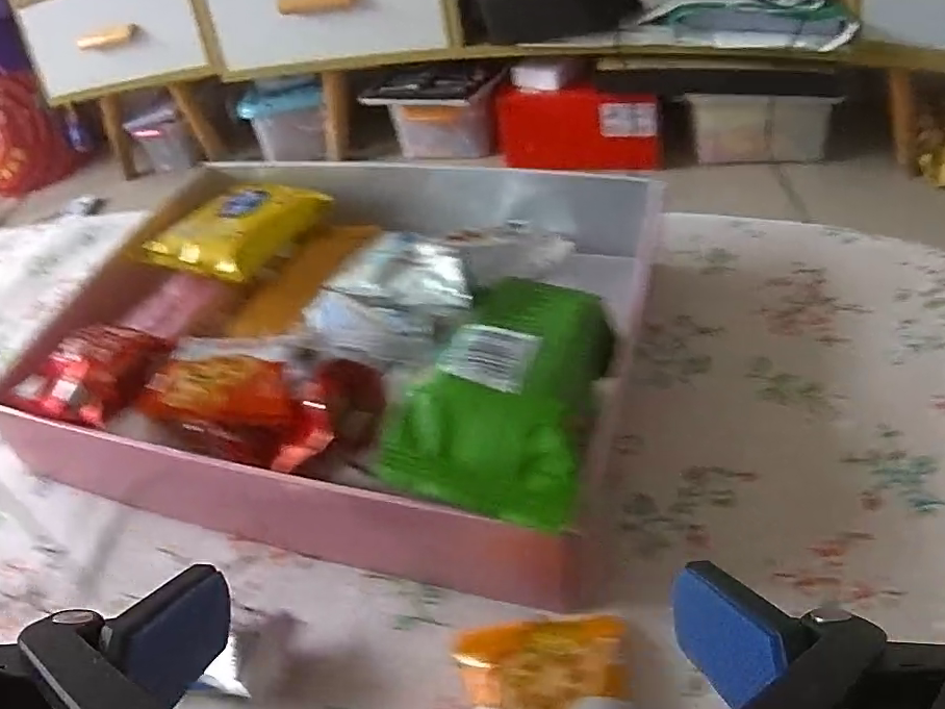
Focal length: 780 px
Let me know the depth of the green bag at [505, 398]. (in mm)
214 millimeters

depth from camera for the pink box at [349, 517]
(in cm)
23.6 centimeters

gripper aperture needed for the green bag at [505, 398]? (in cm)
5.1 centimeters

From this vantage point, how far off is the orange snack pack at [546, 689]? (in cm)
20.4 centimeters

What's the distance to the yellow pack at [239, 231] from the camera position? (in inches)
13.4 inches

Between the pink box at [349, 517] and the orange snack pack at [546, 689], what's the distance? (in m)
0.080 meters

